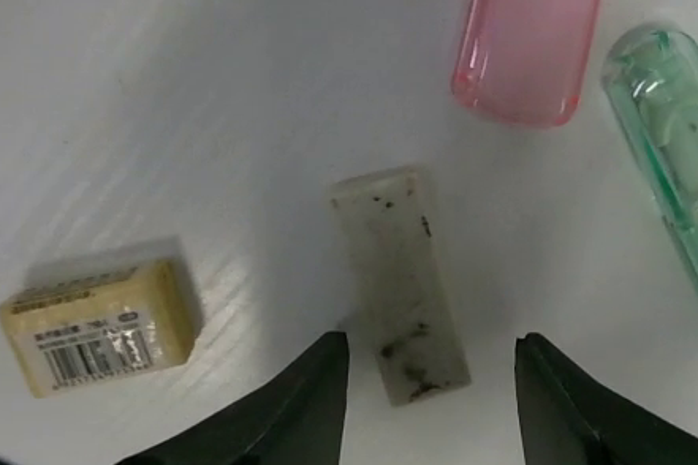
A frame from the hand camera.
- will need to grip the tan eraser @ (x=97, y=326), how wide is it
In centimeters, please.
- 2.3cm
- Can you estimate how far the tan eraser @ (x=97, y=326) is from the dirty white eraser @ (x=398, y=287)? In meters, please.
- 0.064m
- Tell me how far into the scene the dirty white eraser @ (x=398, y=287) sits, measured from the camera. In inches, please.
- 5.6in
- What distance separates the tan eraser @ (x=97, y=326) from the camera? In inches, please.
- 5.1in
